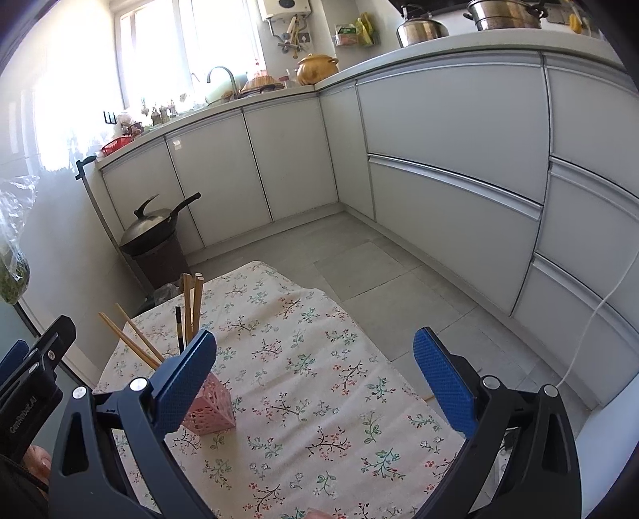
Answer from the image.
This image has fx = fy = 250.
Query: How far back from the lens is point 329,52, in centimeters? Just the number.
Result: 119.0
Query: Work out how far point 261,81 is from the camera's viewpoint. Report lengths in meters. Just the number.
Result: 1.083
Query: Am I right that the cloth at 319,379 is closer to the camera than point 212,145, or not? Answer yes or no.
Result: yes
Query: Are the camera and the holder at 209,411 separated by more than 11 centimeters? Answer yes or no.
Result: yes
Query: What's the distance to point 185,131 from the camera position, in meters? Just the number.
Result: 0.935
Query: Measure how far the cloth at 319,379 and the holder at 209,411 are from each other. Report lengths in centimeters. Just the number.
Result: 16.6
